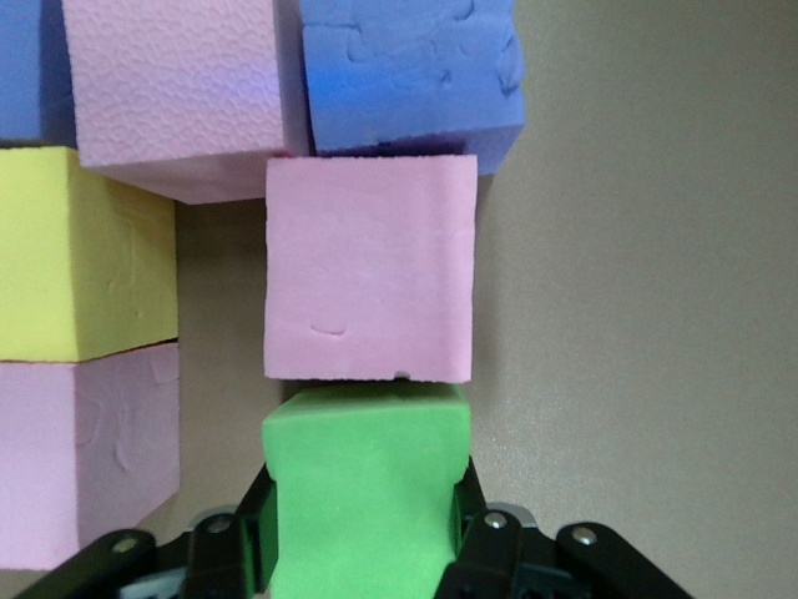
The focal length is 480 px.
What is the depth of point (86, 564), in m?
0.10
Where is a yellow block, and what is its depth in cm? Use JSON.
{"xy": [87, 240], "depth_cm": 14.9}
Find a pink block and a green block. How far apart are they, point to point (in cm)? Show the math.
Pink block: at (369, 236), depth ~ 13.6 cm
Green block: at (367, 461), depth ~ 13.6 cm
Difference in the image plane ~ 6.3 cm
Depth difference = 13.6 - 13.6 = 0.0 cm
Straight-line distance = sqrt(difference in the image plane**2 + depth difference**2) = sqrt(6.3**2 + 0.0**2) = 6.3 cm
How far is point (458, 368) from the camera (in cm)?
13.6
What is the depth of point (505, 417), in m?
0.20
